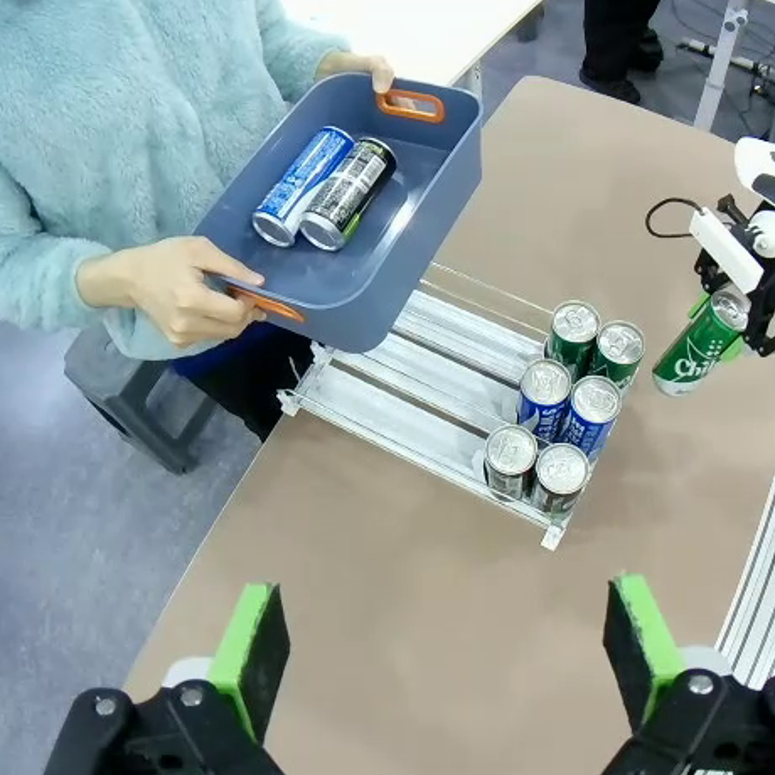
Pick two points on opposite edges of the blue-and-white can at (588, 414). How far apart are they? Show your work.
True size: about 4.5 cm
Edge pixels: (570, 407), (612, 425)
Apparent size = sqrt((612 - 570)^2 + (425 - 407)^2) = 46 px
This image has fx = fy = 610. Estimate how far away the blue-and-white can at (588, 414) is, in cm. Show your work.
Depth = focal length * true size / apparent size = 610 * 4.5 / 46 = 59.7 cm
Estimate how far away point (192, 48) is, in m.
0.520
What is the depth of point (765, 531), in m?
0.782
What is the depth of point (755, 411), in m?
0.717
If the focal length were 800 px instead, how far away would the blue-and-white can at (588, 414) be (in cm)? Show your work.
Depth = focal length * true size / apparent size = 800 * 4.5 / 46 = 78.3 cm
